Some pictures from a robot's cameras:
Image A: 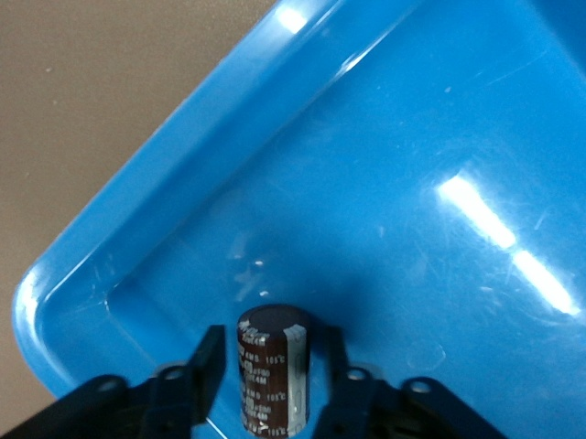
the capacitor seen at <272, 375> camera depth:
5.0 in
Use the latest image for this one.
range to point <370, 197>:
5.4 in
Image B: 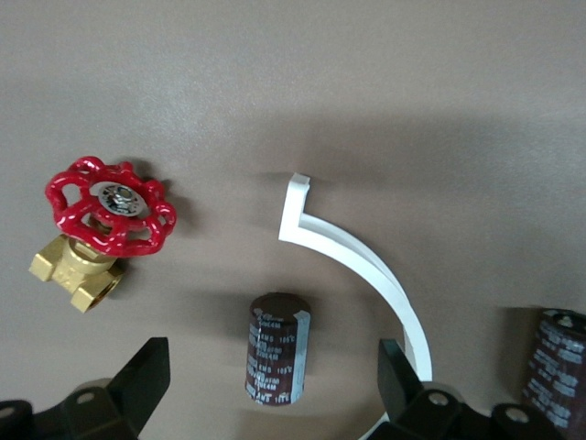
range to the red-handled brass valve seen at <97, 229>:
5.4 in
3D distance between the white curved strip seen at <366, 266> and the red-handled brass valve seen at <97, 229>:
4.3 in
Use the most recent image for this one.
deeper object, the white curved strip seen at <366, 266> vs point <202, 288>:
Point <202, 288>
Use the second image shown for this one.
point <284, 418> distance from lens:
8.0 in
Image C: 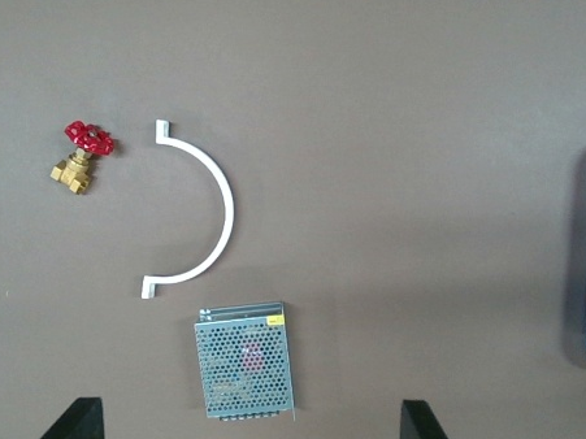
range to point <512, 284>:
23.0 in
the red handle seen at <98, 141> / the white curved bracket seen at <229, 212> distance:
6.1 in
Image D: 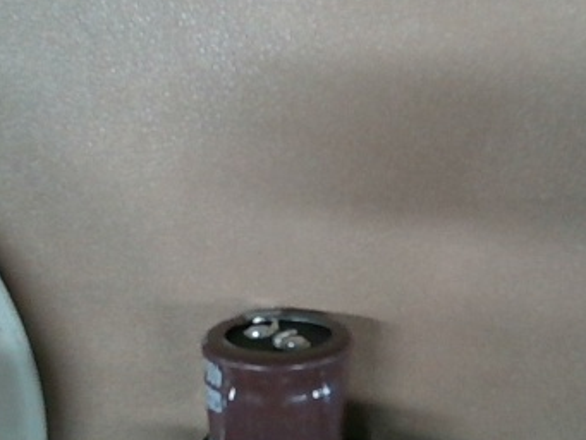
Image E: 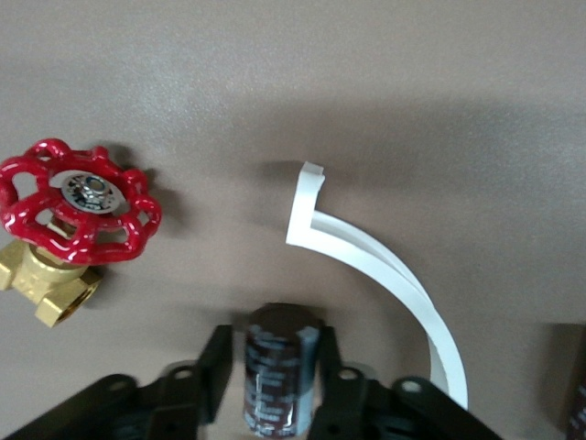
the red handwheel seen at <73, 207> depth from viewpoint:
4.4 in
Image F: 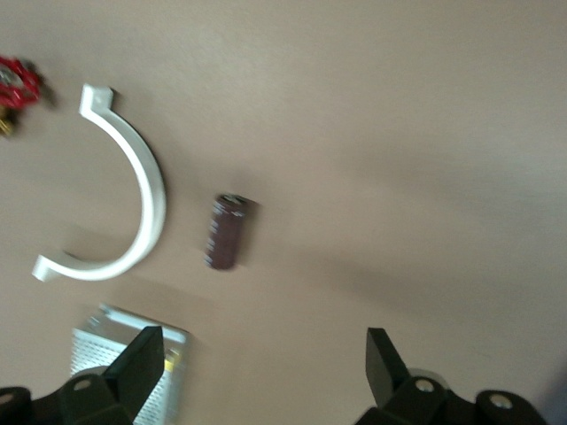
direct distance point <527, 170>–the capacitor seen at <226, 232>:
9.5 in
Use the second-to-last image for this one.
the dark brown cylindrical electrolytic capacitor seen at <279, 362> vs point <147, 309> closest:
The dark brown cylindrical electrolytic capacitor seen at <279, 362>
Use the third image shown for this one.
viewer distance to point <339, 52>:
22.1 in
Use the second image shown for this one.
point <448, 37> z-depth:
5.9 in
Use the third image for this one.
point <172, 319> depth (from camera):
22.9 in
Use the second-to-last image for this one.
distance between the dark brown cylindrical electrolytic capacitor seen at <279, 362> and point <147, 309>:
2.8 in
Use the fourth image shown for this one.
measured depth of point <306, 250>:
5.6 in
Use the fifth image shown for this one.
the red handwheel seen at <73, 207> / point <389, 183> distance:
4.4 in
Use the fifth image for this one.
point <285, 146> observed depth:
5.5 in
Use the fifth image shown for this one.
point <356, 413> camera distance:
3.6 in
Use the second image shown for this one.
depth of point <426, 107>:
6.2 in
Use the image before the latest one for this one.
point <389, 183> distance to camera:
5.5 in
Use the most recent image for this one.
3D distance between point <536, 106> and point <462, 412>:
9.4 in
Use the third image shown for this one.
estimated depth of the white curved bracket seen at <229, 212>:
21.7 in
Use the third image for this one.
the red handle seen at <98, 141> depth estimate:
20.8 in
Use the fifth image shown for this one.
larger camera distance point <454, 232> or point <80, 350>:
Point <80, 350>
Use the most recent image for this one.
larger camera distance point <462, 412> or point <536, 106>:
Point <536, 106>
